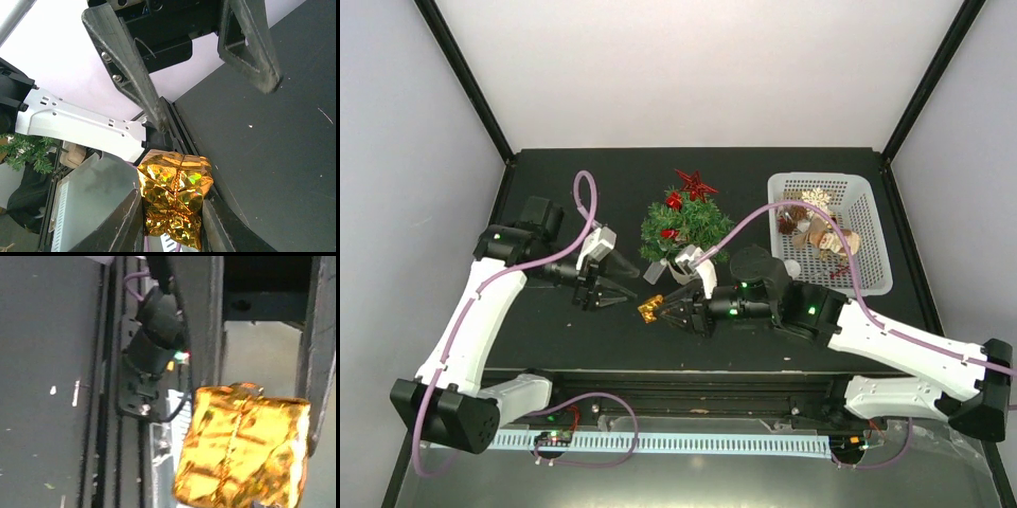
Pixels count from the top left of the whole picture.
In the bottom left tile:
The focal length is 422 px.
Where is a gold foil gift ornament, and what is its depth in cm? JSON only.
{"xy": [242, 450], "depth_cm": 11.2}
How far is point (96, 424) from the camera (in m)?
0.52
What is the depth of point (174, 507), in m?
0.48
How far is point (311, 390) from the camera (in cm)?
12.0
